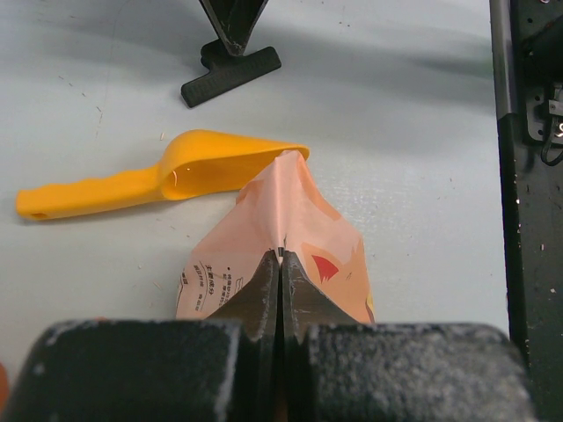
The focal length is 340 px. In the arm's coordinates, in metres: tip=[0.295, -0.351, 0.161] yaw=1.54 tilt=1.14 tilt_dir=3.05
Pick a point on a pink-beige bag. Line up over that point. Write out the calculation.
Pink-beige bag: at (294, 221)
Going straight down, the gripper lands at: (260, 278)
Error right in the picture ≈ 0.007 m
Error up in the picture ≈ 0.016 m
Picture right, in the arm's axes = (cos(yaw), sin(yaw)) = (cos(1.54), sin(1.54)) = (0.031, 1.000)
Picture up, in the arm's axes = (-sin(yaw), cos(yaw)) = (-1.000, 0.031)
Move = error right × picture right + error up × picture up = 0.007 × (0.031, 1.000) + 0.016 × (-1.000, 0.031) = (-0.016, 0.007) m
New position = tip + move = (0.295, -0.351) + (-0.016, 0.007) = (0.279, -0.344) m
Length of the move = √((-0.016)² + 0.007²) = 0.017 m
Lined up to begin with (within 0.02 m)? 0.017 < 0.02, so yes
